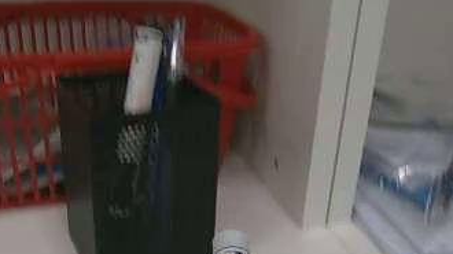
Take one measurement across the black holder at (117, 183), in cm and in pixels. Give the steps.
Real size: about 9.0 cm
Endpoints: (65, 187), (216, 177)
Apparent size = sqrt((216 - 65)^2 + (187 - 177)^2) = 151 px
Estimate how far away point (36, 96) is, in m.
0.328
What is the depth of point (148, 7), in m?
0.496
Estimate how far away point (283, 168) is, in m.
0.387
